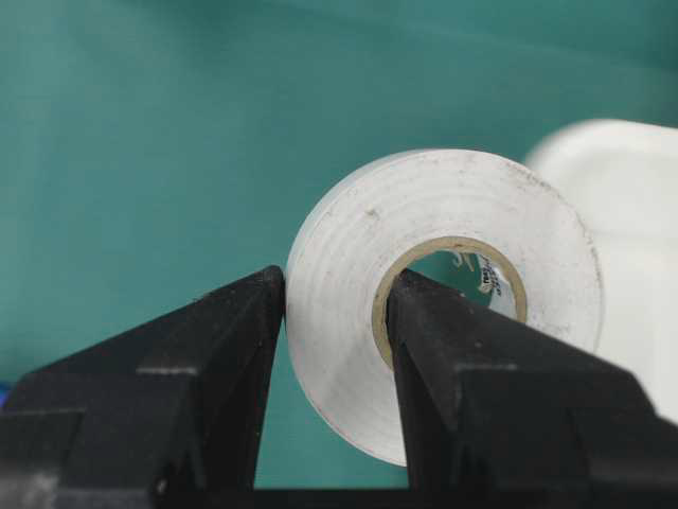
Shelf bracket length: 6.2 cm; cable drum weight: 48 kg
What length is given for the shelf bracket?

6.2 cm

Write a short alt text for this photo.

A black gripper holds a white roll of tape above a green surface.

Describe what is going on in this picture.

A dark gripper is holding a white roll of tape, with one finger against the outside and the other in the hole in the middle. Behind it is a green surface with a blurry white object on the right. A bit of blue shows at the left edge.

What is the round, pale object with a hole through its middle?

A roll of tape

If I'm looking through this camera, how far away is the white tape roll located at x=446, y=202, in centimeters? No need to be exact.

15 cm

